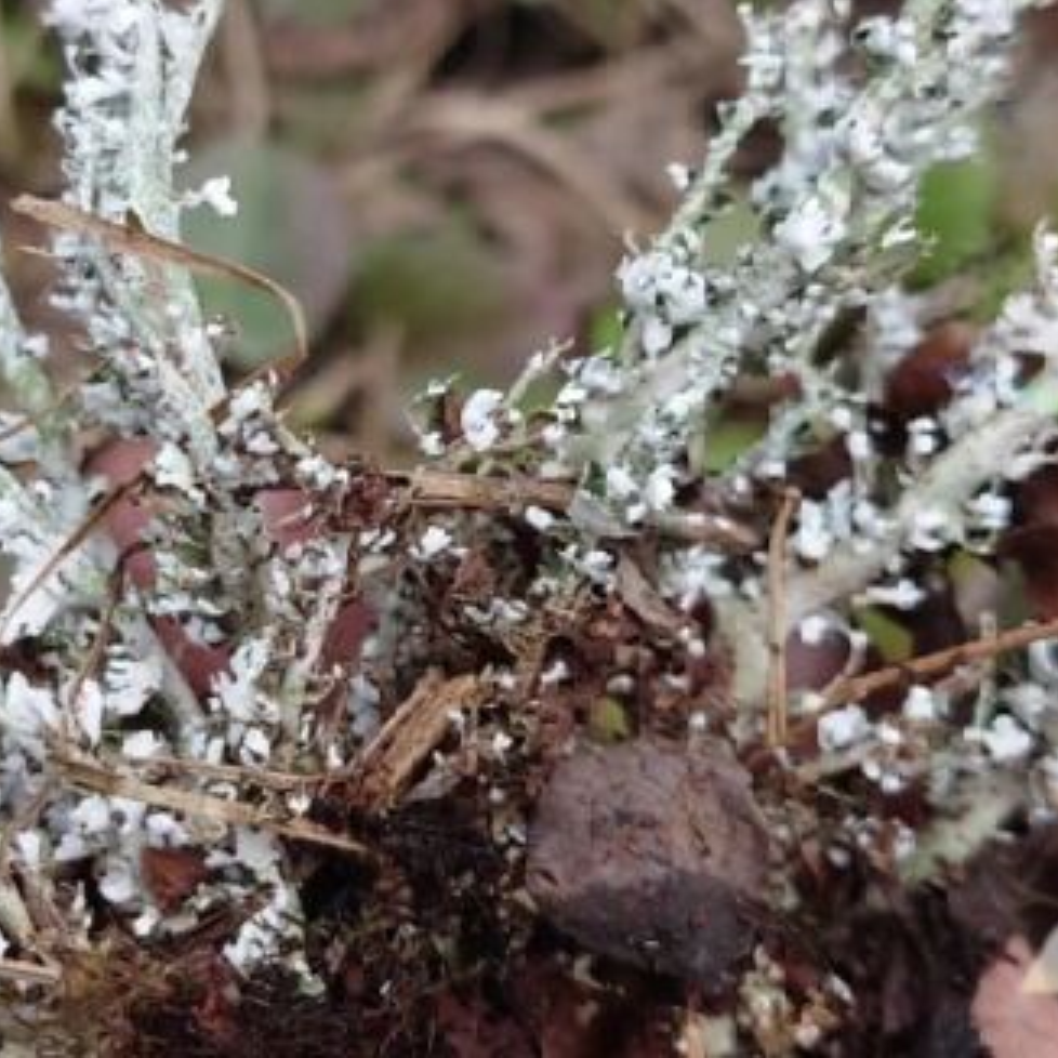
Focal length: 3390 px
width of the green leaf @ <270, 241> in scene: 2 centimetres
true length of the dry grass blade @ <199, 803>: 2 centimetres
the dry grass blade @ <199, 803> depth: 21 centimetres
